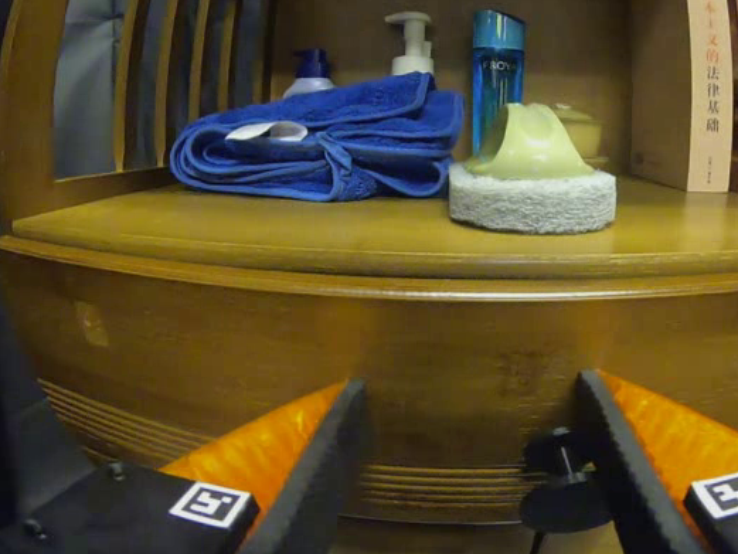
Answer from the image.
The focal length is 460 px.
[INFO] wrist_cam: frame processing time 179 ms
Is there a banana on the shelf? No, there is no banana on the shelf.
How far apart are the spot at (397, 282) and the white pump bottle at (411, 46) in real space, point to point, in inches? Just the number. 15.5
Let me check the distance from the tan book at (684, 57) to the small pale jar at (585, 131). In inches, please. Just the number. 5.0
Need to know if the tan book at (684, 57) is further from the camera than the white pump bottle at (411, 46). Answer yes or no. no
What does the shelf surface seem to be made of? The shelf seems to be made of varnished wood.
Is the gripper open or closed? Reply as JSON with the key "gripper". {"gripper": "open"}
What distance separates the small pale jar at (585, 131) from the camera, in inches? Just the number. 15.0
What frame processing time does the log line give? 179 ms
